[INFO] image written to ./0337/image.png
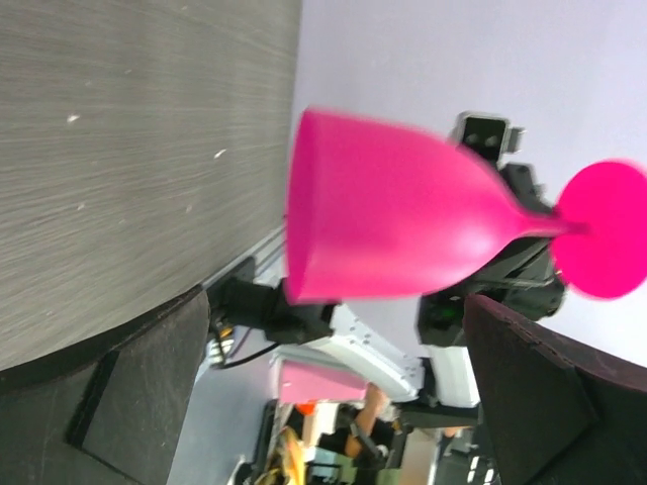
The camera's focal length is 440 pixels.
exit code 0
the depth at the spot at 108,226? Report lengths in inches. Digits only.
14.0
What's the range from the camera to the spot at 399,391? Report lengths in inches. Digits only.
24.6
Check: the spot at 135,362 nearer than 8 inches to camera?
yes
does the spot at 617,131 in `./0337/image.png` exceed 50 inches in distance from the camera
no
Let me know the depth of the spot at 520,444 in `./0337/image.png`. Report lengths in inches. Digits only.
3.9
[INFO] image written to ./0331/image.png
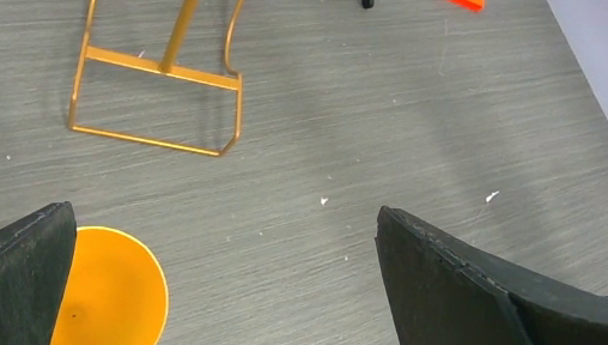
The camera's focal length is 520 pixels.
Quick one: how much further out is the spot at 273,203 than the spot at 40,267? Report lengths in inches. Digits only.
16.0
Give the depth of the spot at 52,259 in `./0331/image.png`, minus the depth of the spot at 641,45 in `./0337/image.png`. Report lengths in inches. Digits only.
-21.6
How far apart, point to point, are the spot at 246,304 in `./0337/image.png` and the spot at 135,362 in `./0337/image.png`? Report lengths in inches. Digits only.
19.4
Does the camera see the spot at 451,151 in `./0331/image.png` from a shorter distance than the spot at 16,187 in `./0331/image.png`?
no
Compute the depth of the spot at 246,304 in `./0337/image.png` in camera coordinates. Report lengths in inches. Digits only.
22.9
